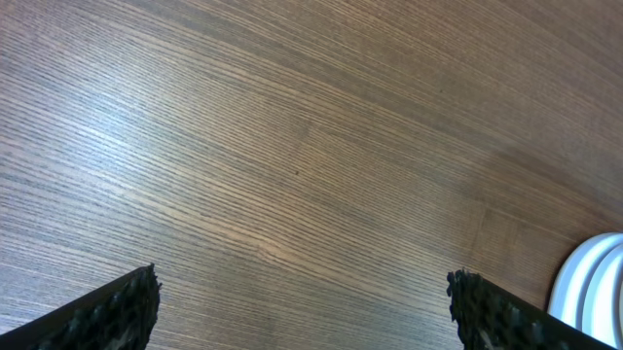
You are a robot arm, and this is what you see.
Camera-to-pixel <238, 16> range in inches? Maybe 8.6 inches.
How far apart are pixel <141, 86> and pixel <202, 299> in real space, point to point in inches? My estimate is 5.6 inches.
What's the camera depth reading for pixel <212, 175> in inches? 8.1 inches from the camera.
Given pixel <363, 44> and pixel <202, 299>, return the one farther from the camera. That would be pixel <363, 44>.
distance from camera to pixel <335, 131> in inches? About 9.1 inches.
